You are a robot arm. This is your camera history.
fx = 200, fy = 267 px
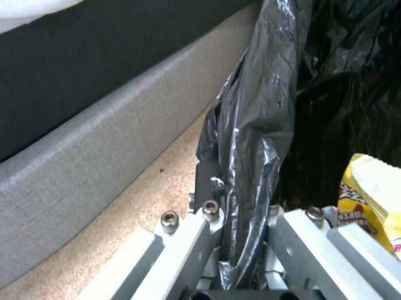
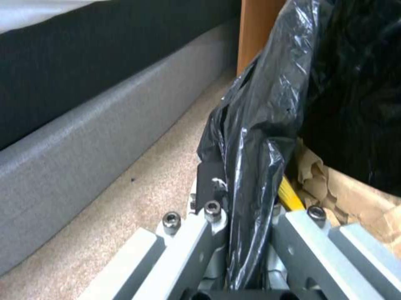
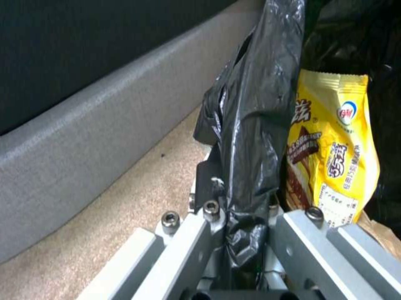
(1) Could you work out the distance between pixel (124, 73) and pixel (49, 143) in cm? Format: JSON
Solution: {"estimate_cm": 15.2}
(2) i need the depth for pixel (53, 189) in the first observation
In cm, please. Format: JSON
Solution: {"estimate_cm": 36.1}
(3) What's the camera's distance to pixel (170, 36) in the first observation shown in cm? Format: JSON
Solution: {"estimate_cm": 41.4}
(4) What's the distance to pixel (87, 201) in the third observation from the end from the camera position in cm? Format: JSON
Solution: {"estimate_cm": 42.6}
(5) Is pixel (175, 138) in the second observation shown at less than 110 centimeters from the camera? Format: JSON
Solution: {"estimate": true}
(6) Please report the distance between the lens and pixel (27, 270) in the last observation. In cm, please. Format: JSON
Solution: {"estimate_cm": 38.3}
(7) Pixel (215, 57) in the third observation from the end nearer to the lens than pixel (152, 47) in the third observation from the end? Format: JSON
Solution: {"estimate": false}
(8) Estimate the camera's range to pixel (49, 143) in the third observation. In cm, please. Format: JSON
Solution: {"estimate_cm": 32.8}
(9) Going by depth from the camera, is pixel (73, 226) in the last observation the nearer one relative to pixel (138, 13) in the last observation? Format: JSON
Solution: {"estimate": false}
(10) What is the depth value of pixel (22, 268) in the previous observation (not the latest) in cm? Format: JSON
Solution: {"estimate_cm": 41.8}
